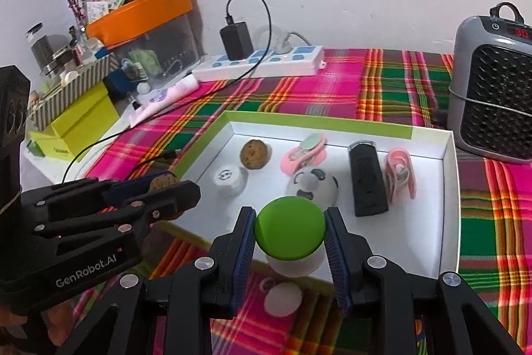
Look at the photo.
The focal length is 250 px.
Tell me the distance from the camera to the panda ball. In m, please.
0.195
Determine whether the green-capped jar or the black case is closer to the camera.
green-capped jar
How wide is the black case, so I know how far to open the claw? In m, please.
0.026
